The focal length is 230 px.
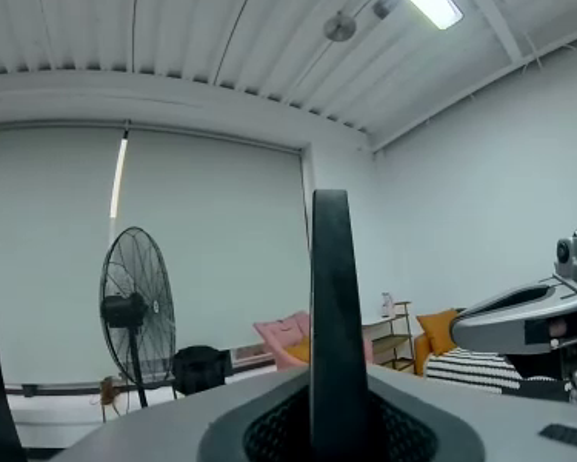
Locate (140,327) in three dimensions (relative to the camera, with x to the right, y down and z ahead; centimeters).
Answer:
(-77.5, 47.1, 107.8)

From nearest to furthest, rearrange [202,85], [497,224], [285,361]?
[285,361], [497,224], [202,85]

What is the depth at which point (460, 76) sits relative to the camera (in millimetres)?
1721

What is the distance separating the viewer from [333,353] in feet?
0.248

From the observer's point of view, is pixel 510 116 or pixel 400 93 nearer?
pixel 510 116

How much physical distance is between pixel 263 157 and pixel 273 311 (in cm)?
152.3

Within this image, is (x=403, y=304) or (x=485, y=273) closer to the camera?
(x=485, y=273)

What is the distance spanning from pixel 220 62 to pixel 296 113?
2.973 ft

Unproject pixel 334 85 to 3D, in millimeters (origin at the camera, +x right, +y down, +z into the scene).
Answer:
(405, -1449, 2089)

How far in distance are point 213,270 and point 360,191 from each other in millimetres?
1790

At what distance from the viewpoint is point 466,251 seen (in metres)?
1.818

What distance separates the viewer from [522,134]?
1376 millimetres

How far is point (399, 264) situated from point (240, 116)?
2315mm

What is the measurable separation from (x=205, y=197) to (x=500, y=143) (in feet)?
9.056

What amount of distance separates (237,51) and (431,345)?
9.535 feet

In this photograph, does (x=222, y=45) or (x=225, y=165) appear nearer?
(x=222, y=45)

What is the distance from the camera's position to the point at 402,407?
0.057m

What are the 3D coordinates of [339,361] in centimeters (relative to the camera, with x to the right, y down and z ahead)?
(1.7, 4.6, 7.3)

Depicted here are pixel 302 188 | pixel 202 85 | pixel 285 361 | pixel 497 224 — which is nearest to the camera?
pixel 285 361

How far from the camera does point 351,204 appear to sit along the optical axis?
97.61 inches

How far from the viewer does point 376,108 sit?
2.361m

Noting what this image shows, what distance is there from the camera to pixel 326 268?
0.314 feet

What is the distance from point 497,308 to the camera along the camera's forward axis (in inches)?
5.52
